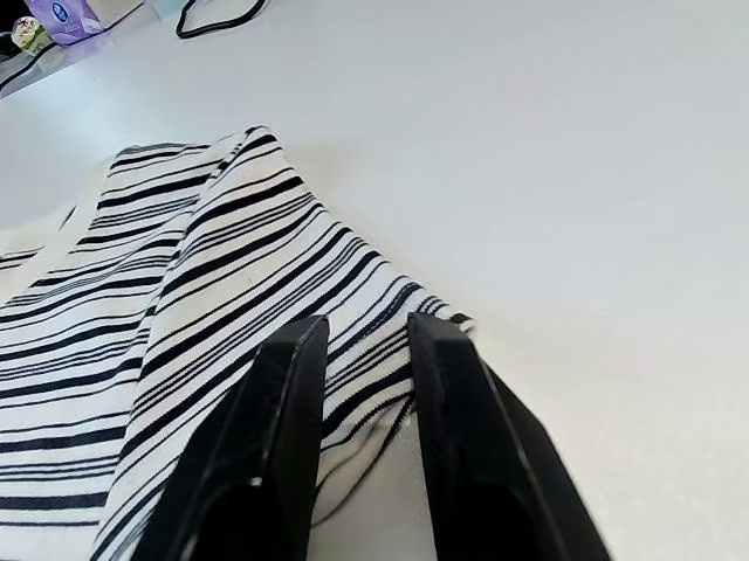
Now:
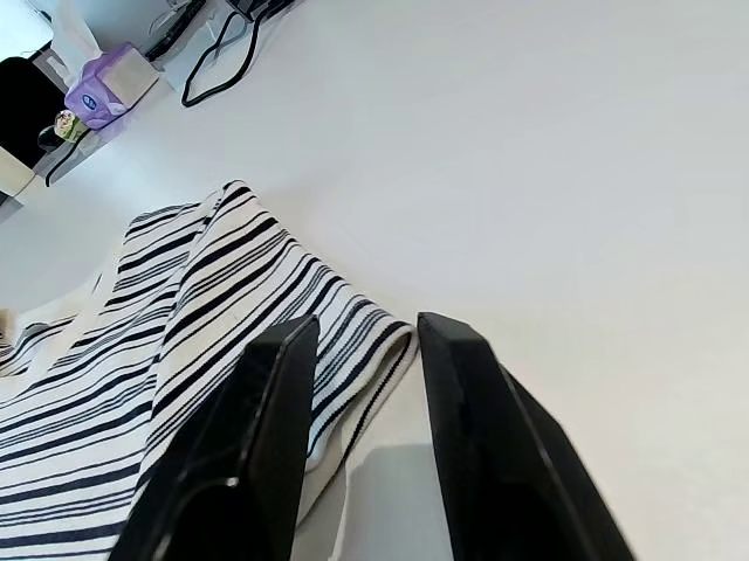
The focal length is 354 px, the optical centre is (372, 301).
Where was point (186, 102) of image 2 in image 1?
[181, 33]
